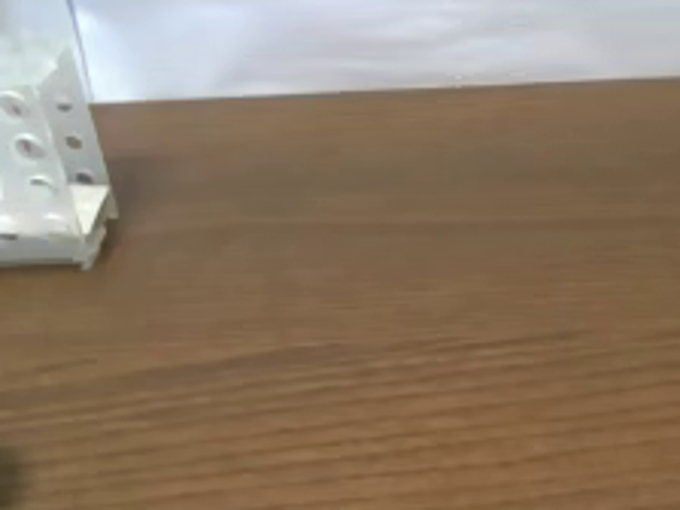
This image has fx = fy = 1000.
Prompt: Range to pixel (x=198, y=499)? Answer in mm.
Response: 344mm

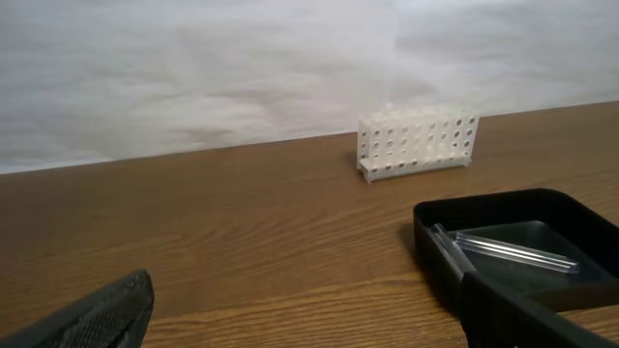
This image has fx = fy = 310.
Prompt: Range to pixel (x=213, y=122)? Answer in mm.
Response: 600mm

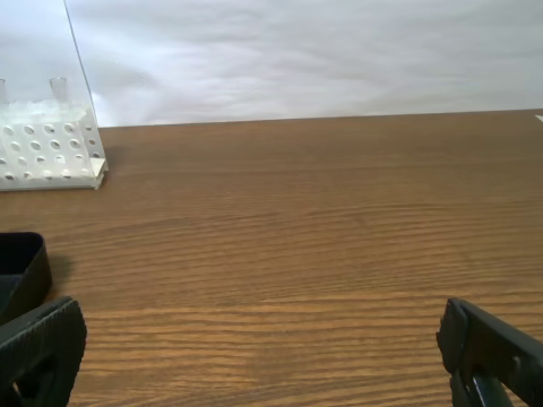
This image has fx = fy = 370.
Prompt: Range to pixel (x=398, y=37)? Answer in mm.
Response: 561mm

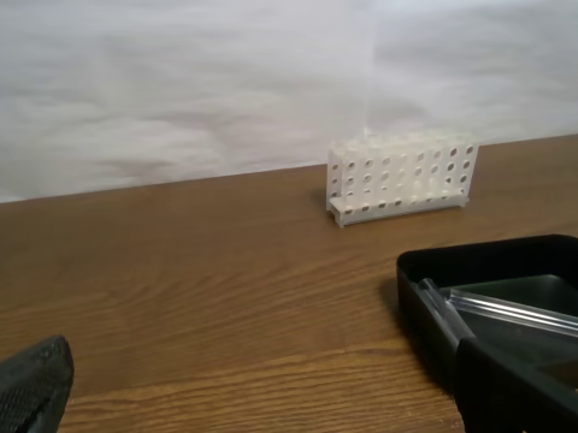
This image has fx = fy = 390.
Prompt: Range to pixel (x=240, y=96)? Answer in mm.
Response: 578mm

